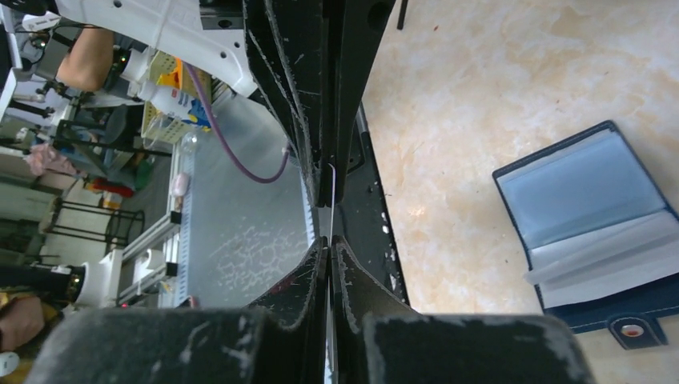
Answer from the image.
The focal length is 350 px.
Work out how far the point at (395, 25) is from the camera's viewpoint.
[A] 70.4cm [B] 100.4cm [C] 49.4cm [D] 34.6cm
C
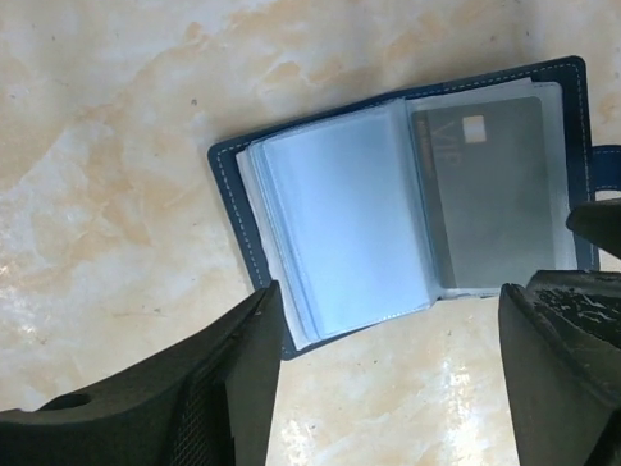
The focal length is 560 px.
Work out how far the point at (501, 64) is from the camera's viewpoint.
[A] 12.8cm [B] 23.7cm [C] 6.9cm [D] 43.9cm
B
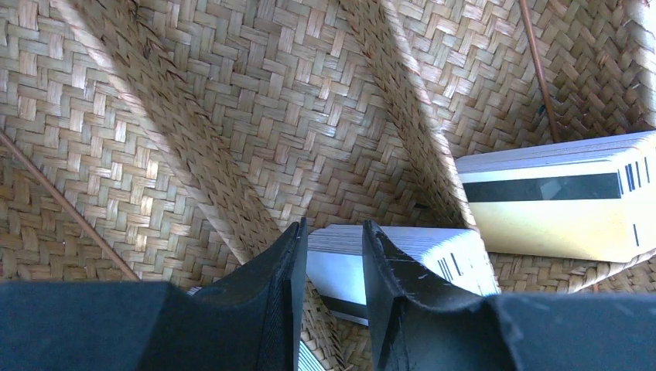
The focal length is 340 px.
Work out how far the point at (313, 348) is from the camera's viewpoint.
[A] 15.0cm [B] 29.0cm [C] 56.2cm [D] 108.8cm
A
